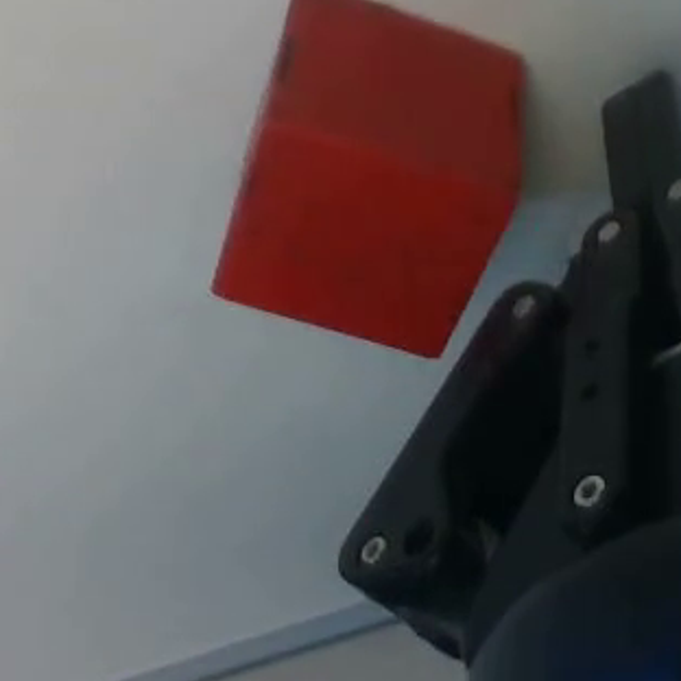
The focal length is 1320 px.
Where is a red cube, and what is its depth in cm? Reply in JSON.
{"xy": [385, 160], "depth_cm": 23.3}
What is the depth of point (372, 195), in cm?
23.9
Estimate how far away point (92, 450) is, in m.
0.393
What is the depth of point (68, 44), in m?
0.289
